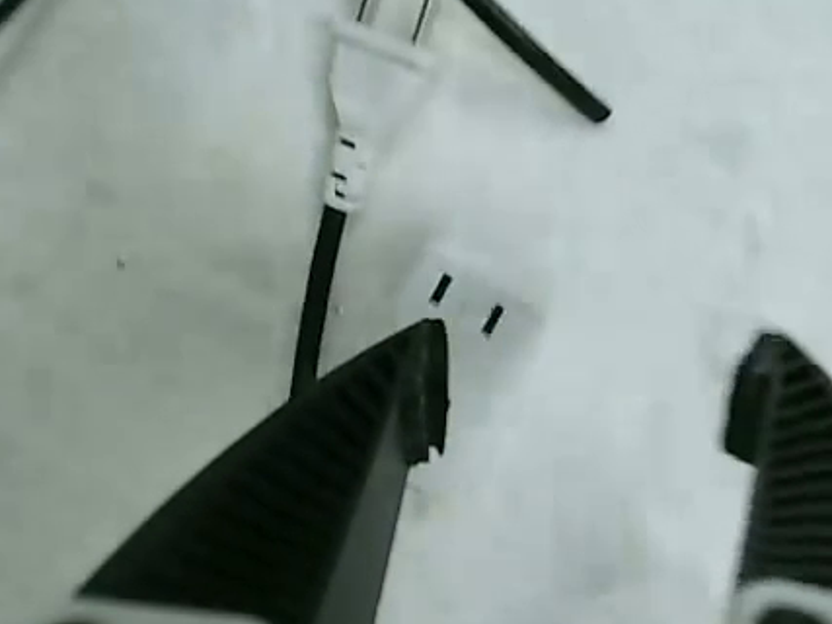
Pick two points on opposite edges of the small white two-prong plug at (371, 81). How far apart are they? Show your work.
True size: about 2.0 cm
Edge pixels: (329, 80), (427, 84)
Apparent size = sqrt((427 - 329)^2 + (84 - 80)^2) = 98 px
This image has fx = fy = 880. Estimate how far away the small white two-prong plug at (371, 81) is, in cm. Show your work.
Distance from the camera = focal length * true size / apparent size = 880 * 2.0 / 98 = 18.0 cm
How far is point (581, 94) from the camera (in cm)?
17.8
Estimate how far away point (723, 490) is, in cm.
18.4
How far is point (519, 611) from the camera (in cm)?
19.4
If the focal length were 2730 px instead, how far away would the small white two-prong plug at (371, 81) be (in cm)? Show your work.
Distance from the camera = focal length * true size / apparent size = 2730 * 2.0 / 98 = 55.7 cm
